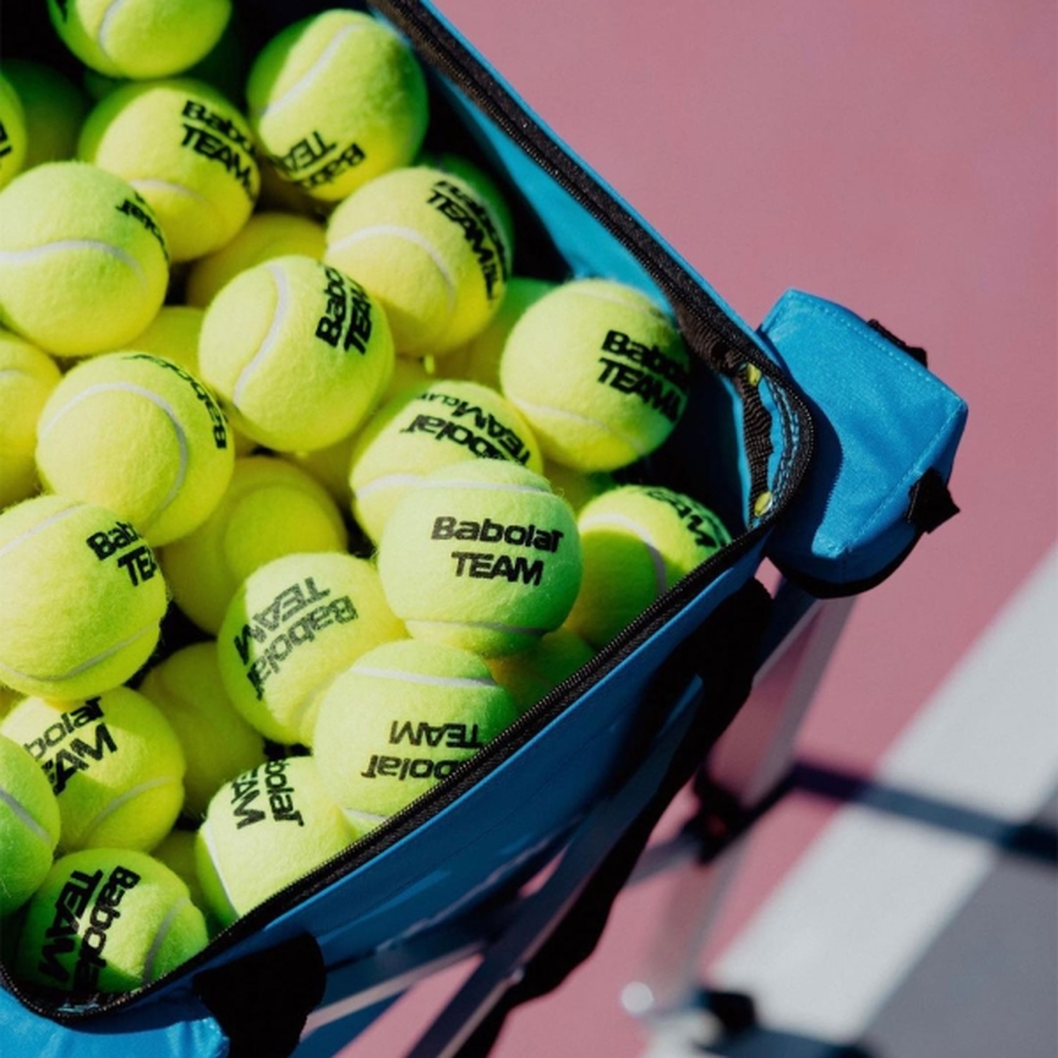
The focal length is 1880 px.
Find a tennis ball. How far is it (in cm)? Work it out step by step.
Position in the image: (482, 558)
Edges: (378, 556), (579, 559)
Apparent span = √((579 − 378)² + (559 − 556)²) = 201 px
Actual span ≈ 6.7 cm
Distance = focal length × actual span ÷ apparent span = 1880 × 6.7 ÷ 201 = 62.7 cm
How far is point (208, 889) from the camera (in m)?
0.614
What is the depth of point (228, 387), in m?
0.687
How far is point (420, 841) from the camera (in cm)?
55.1
